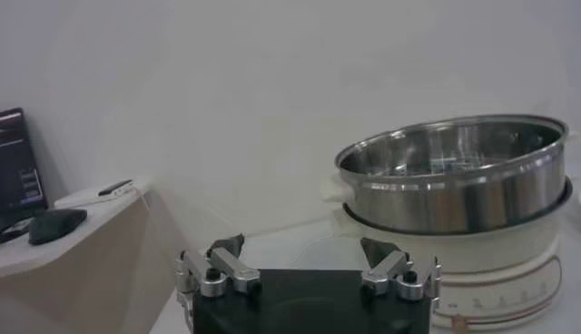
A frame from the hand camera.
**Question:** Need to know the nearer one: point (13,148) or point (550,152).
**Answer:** point (550,152)

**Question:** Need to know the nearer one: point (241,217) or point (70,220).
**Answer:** point (70,220)

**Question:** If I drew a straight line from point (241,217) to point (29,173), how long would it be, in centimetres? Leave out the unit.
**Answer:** 53.4

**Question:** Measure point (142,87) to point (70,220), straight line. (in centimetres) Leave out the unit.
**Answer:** 34.6

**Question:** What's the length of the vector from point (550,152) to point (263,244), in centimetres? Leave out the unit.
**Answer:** 58.0

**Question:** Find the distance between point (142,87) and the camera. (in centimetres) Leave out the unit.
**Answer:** 71.2

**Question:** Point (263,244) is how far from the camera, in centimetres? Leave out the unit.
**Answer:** 73.7

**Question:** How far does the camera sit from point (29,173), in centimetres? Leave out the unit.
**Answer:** 73.6

